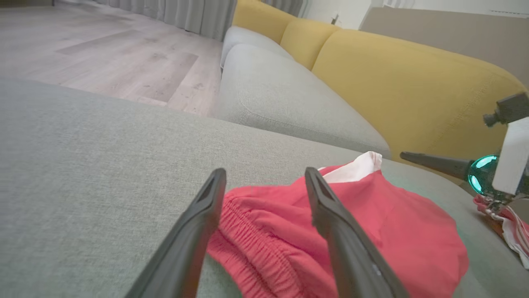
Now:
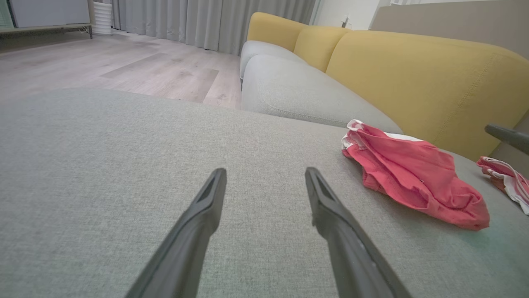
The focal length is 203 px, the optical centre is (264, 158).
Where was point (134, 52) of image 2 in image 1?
[102, 26]
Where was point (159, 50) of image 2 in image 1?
[132, 27]
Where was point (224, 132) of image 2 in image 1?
[169, 164]
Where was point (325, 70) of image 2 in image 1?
[311, 68]
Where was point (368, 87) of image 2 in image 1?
[355, 93]
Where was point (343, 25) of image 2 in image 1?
[333, 21]
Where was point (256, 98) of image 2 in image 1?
[232, 98]
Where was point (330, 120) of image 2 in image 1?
[315, 131]
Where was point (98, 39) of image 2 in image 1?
[61, 8]
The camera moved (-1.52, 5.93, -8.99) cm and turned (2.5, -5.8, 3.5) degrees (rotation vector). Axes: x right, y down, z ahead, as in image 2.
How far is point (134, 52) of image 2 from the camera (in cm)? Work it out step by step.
Match in image 1: (102, 26)
Lens distortion: too large to triangulate
Depth ≈ 207.1 cm
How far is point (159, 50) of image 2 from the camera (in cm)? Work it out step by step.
Match in image 1: (132, 27)
Lens distortion: too large to triangulate
Depth ≈ 239.1 cm
